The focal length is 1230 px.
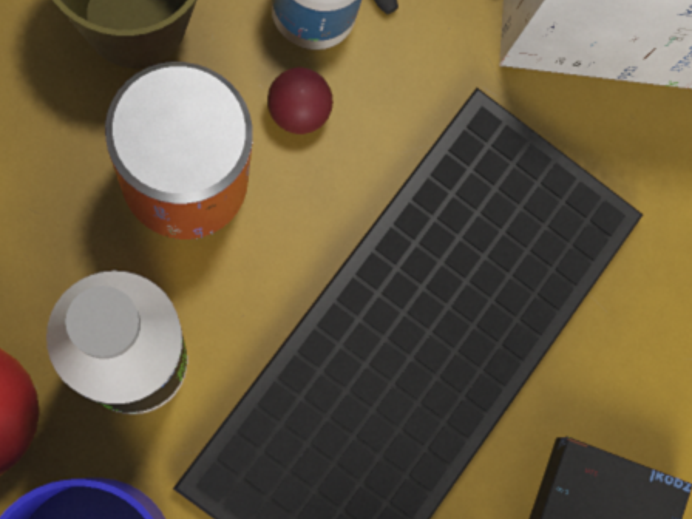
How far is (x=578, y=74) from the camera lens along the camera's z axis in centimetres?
77.5

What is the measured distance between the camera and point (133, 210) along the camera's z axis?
0.710 metres

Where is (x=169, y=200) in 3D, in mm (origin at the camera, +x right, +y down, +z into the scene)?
(-89, -30, 627)

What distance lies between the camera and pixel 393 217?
733mm

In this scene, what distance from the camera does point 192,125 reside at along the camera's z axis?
2.071 feet

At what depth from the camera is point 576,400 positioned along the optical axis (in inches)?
29.14

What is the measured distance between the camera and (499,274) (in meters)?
0.731

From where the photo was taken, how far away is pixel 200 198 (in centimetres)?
62.9

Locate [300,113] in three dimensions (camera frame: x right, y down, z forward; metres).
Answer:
(-0.026, -0.084, 0.716)

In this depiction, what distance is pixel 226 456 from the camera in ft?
2.286

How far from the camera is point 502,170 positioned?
74.2 centimetres

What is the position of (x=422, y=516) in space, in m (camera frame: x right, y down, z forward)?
(0.044, 0.149, 0.705)
